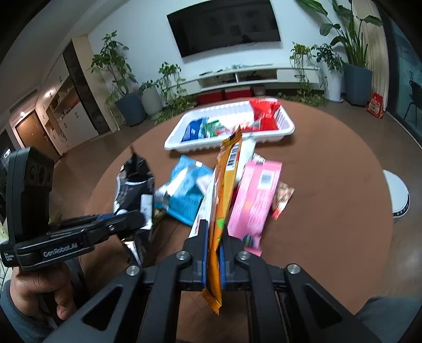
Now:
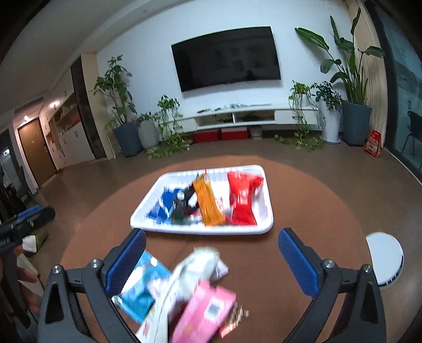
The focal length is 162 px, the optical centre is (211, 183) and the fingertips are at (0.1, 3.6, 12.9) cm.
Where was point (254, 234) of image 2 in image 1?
[279, 140]
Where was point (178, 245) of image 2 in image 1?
[214, 155]
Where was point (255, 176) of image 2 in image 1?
[274, 102]
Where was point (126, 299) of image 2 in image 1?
[176, 197]
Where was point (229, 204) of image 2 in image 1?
[254, 121]
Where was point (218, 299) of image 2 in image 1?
[268, 170]
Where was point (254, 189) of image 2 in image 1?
[274, 110]
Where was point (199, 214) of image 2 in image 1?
[228, 131]
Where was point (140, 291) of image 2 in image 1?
[190, 186]
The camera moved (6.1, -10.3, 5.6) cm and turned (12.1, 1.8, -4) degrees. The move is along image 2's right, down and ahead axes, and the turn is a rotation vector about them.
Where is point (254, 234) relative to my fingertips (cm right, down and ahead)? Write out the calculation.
Same point in image 1: (279, 140)
Lens distortion: too large to triangulate
Depth by eye ~ 27.5 cm
Right of the camera ~ 7.7 cm
Down from the camera ~ 9.3 cm
Offset = (right, down, depth) - fingertips = (7.7, 9.3, 27.5) - (0.1, 3.6, 12.9) = (7.6, 5.7, 14.6) cm
Between the fingers? no
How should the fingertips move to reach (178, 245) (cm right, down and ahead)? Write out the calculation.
Same point in image 1: (214, 155)
Lens distortion: too large to triangulate
Depth by eye ~ 28.7 cm
Right of the camera ~ -6.4 cm
Down from the camera ~ 11.8 cm
Offset = (right, down, depth) - fingertips = (-6.4, 11.8, 28.7) - (0.1, 3.6, 12.9) = (-6.5, 8.2, 15.8) cm
Between the fingers? no
